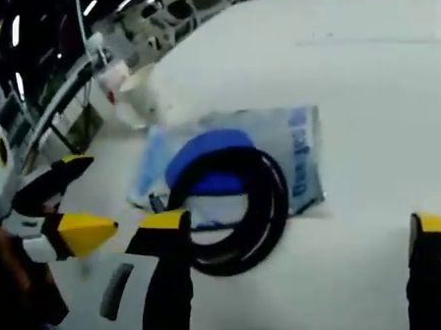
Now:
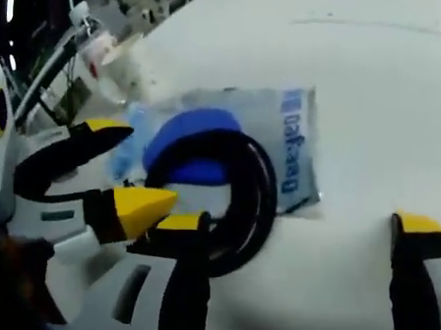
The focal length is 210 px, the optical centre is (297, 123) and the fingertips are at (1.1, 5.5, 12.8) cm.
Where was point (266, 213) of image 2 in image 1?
[278, 216]
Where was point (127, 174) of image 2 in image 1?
[151, 190]
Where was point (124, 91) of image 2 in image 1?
[143, 117]
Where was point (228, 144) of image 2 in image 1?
[243, 159]
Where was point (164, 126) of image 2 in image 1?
[184, 146]
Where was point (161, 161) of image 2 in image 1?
[182, 177]
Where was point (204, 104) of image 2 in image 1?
[220, 125]
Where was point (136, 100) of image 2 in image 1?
[154, 124]
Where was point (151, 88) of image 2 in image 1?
[168, 113]
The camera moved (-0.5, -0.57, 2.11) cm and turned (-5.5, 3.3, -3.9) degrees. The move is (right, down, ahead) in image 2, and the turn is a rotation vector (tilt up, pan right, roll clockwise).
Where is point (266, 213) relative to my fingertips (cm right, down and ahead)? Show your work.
Same point in image 1: (278, 216)
Lens distortion: small
Without the rotation = (278, 216) rotated by (5.5, -3.3, 3.9) degrees = (261, 192)
Shift in y = 192 - 213 = -21 px
Pixels from centre = 192 - 123 = 69 px
Depth = (focal length · move down - pixels from centre · move ahead) / shift = (210 · (-0.57) - 69 · 2.11) / (-21) = (-119.7 - 145.59) / (-21) = -265.29 / (-21) = 12.6 cm
Right of the camera ≈ -2.0 cm
Down from the camera ≈ 5.8 cm
From the fingertips = (right, down, depth) - fingertips = (-2.0, 5.8, 12.6) - (1.1, 5.5, 12.8) = (-3.1, 0.3, -0.2) cm
Between the fingers? maybe
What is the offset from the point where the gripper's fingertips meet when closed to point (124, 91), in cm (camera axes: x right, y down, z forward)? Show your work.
Same point in image 1: (143, 117)
Lens distortion: too large to triangulate
Depth by eye ≈ 20.1 cm
Right of the camera ≈ -22.4 cm
Down from the camera ≈ -4.2 cm
From the fingertips = (right, down, depth) - fingertips = (-22.4, -4.2, 20.1) - (1.1, 5.5, 12.8) = (-23.5, -9.7, 7.3) cm
Between the fingers? no
